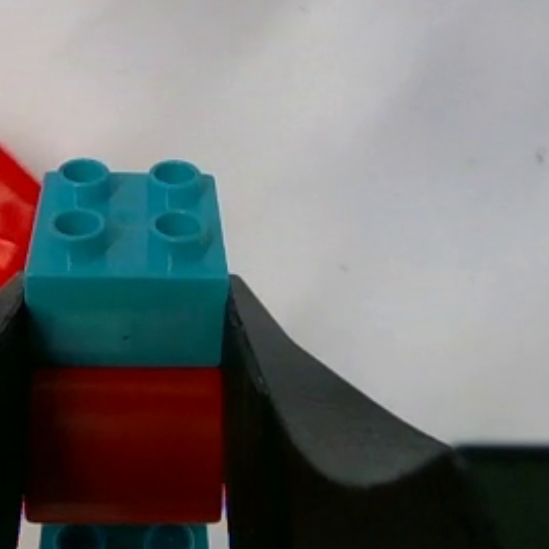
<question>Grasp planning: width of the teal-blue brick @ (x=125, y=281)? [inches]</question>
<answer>~1.2 inches</answer>
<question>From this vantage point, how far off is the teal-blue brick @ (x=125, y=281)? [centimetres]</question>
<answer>~12.3 centimetres</answer>
